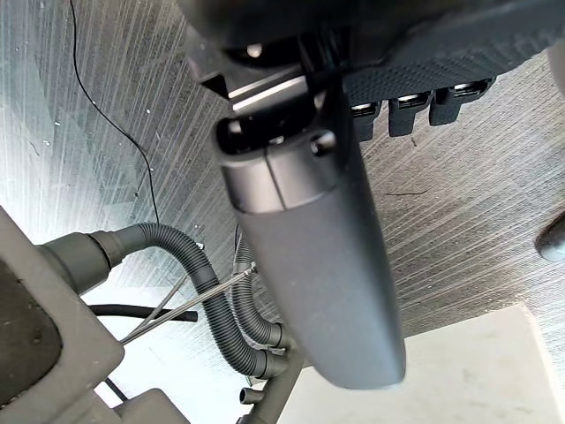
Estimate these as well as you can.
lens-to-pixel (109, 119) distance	84 centimeters
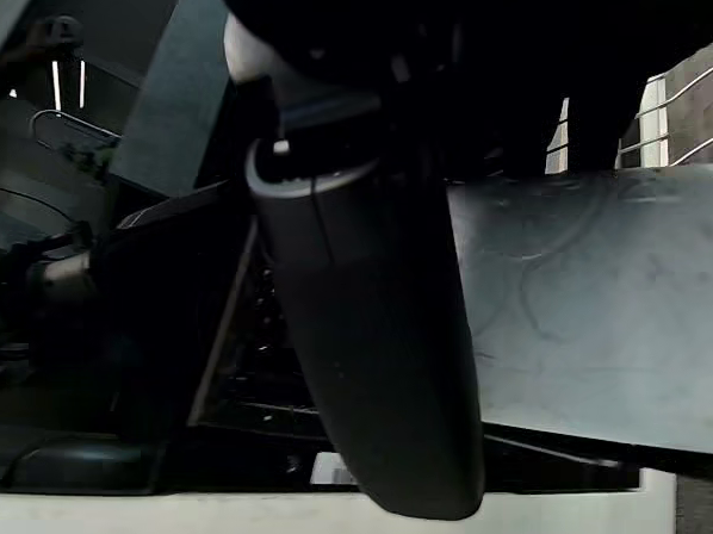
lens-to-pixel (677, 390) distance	7 centimeters
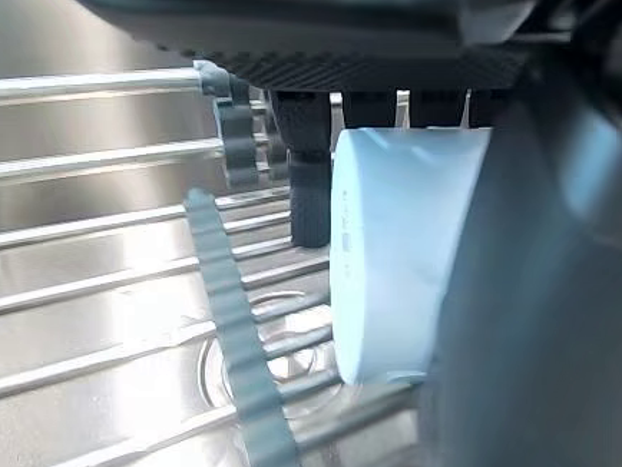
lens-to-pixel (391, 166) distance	8 centimeters
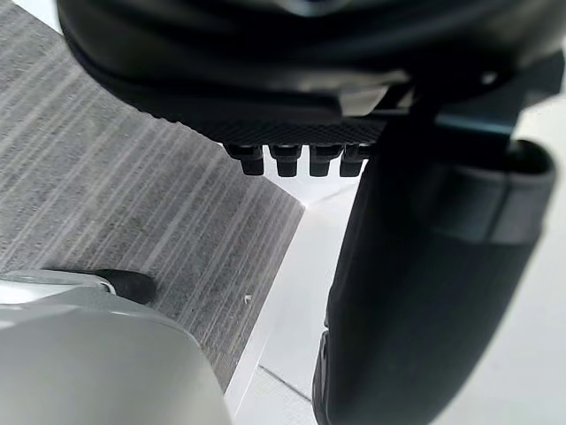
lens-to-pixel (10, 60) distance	48 centimeters
